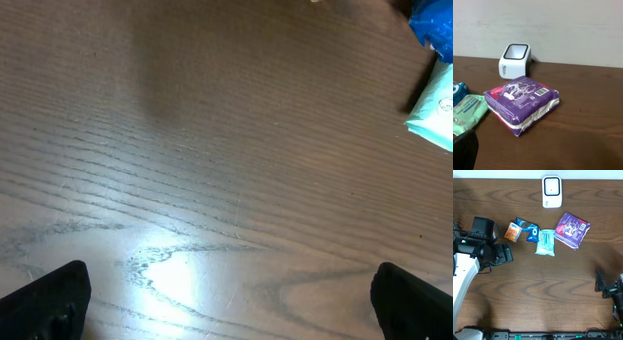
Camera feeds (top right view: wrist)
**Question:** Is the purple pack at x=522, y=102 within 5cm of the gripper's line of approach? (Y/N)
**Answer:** N.

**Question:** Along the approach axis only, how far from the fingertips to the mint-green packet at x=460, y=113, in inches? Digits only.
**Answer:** 7.5

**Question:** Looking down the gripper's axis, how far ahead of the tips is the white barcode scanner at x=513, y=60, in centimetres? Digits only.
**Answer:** 39.0

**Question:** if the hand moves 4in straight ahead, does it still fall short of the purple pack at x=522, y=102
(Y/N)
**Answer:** Y.

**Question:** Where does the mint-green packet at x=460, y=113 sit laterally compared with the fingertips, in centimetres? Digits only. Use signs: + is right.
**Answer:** -19.0

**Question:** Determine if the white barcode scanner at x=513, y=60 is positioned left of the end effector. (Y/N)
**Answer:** Y.

